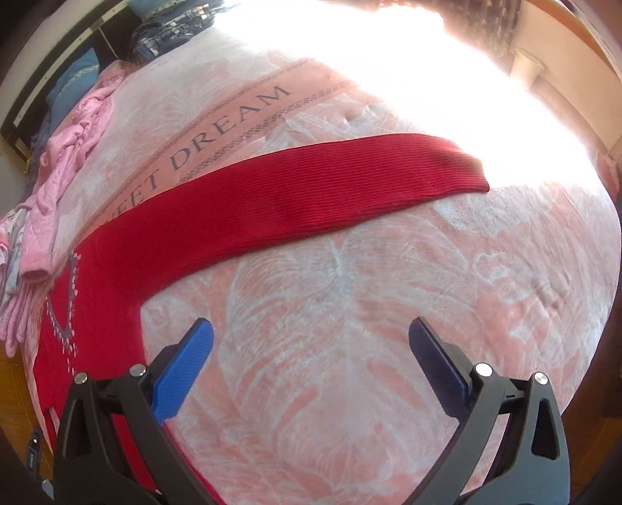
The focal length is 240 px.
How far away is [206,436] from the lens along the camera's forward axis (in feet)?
0.510

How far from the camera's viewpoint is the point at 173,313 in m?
0.198

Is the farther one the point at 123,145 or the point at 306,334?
the point at 123,145

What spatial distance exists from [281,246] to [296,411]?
138mm

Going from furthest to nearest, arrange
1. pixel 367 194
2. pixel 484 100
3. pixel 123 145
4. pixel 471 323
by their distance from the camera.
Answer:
pixel 123 145, pixel 484 100, pixel 367 194, pixel 471 323

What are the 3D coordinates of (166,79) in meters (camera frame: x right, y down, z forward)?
(-0.381, -0.465, 0.409)

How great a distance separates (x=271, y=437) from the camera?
0.152 meters

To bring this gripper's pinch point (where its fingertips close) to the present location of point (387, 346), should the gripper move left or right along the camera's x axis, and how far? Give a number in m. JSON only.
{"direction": "right", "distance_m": 0.056}

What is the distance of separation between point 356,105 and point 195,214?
0.229 meters

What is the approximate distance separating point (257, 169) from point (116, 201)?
10.31 inches

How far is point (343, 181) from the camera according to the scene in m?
0.205

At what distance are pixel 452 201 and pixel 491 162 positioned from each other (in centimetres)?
9.2

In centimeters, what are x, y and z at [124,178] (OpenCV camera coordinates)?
(-31.0, -12.8, 28.9)

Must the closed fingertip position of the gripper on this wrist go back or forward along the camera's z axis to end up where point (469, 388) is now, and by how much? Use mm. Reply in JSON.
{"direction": "back", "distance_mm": 72}

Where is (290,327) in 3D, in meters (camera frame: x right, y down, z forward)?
(-0.017, 0.056, 0.180)

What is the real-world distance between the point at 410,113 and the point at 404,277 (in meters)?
0.206

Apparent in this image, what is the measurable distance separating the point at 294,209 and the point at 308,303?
0.265ft

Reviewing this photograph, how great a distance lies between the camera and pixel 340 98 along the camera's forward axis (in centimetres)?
25.9

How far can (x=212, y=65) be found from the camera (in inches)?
14.59

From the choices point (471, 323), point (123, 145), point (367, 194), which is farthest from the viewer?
point (123, 145)

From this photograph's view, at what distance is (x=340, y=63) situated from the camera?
0.294 metres

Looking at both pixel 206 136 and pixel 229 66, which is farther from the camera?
pixel 229 66

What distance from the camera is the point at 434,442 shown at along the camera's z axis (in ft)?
0.427

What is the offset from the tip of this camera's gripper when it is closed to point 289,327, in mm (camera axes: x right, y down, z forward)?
(-19, 20, 51)

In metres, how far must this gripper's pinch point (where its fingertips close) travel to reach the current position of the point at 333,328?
0.052

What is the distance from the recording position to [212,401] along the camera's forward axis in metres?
0.167

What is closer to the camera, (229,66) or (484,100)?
(484,100)
